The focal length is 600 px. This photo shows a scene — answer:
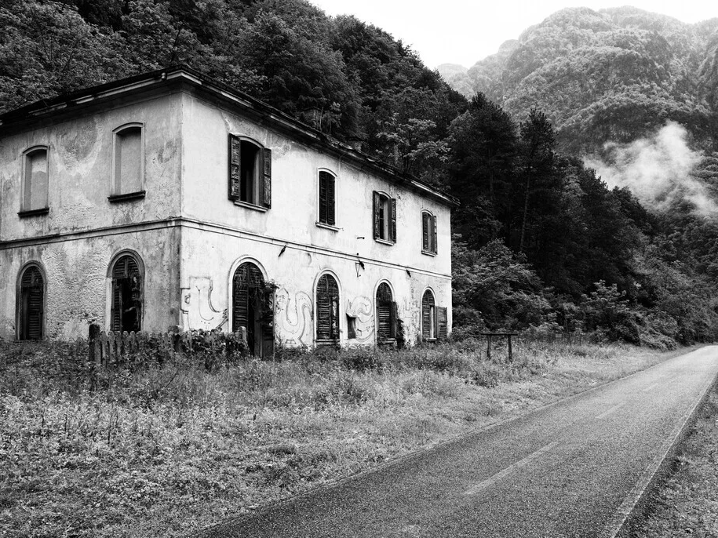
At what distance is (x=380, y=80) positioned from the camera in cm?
5228

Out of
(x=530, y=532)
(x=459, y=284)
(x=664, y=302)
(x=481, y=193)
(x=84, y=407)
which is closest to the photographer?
(x=530, y=532)

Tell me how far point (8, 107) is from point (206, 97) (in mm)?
8729

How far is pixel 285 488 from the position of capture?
6.04 meters

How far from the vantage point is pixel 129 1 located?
32663 mm

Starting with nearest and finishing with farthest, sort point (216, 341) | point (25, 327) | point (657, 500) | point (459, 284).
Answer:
1. point (657, 500)
2. point (216, 341)
3. point (25, 327)
4. point (459, 284)

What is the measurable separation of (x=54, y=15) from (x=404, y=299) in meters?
16.9

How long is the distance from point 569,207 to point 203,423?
42.0m

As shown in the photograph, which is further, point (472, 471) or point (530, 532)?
point (472, 471)

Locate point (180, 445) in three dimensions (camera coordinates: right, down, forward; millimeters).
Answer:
(-2103, 2080, 7133)

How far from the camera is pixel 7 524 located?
4.80 m

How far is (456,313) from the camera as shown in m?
30.6

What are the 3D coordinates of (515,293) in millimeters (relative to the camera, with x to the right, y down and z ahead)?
(9055, 1425, 34892)

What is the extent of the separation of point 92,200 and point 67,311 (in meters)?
2.94

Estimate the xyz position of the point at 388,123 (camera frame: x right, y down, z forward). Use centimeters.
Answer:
(210, -1054, 4375)

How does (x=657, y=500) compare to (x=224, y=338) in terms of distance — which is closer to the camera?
(x=657, y=500)

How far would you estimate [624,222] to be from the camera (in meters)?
50.1

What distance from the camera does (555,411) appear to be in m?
11.1

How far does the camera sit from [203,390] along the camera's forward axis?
31.9ft

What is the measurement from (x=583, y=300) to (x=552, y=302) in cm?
350

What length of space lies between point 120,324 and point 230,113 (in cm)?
592

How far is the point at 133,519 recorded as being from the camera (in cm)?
506
